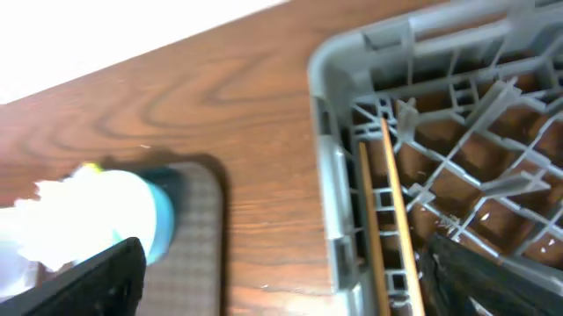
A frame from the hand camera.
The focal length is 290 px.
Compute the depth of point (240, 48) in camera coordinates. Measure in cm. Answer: 35.3
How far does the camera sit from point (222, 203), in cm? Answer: 31.8
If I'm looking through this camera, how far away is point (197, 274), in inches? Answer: 12.3
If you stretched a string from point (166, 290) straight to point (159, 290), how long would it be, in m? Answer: 0.011
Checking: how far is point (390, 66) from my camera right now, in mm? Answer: 226
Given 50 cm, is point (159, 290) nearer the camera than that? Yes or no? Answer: Yes.
